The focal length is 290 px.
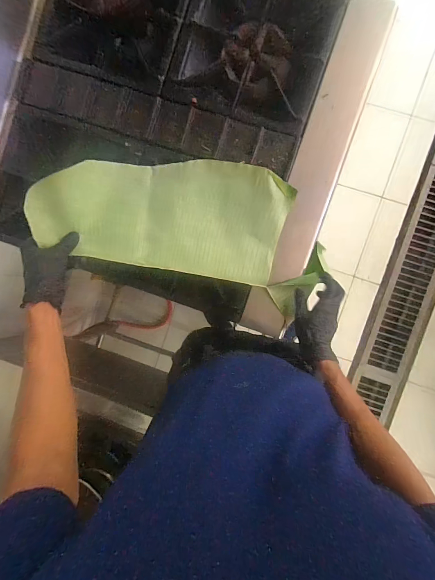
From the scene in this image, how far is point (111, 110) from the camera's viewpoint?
61.3cm

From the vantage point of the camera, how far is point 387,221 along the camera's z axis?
138.5 cm

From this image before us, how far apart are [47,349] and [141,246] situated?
231 millimetres

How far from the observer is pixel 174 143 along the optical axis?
600 mm

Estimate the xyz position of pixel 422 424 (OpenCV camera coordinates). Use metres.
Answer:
(0.989, 0.650, 1.389)

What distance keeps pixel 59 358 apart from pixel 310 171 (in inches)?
22.47

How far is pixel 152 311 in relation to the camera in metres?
1.480

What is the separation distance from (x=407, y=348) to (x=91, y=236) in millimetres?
1507

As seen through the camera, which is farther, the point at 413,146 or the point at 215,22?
the point at 413,146

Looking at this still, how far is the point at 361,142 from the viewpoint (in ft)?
4.416

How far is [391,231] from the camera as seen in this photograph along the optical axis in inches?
54.68

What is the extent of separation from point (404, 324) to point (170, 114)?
1.400m

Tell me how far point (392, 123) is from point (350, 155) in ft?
0.679

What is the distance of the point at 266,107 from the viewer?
0.587 meters

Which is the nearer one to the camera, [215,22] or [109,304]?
[215,22]

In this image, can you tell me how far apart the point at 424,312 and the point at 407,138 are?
82.8cm

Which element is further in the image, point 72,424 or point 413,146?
point 413,146

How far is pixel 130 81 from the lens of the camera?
0.606 metres

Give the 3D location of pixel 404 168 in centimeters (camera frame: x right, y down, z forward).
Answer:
(88.0, -57.4, 135.7)

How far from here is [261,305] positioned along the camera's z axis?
1.976 ft

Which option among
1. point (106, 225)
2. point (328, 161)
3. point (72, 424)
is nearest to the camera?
point (72, 424)

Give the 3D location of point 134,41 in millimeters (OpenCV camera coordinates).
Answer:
(-171, -514, 596)

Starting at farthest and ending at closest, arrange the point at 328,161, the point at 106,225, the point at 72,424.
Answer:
the point at 328,161
the point at 106,225
the point at 72,424
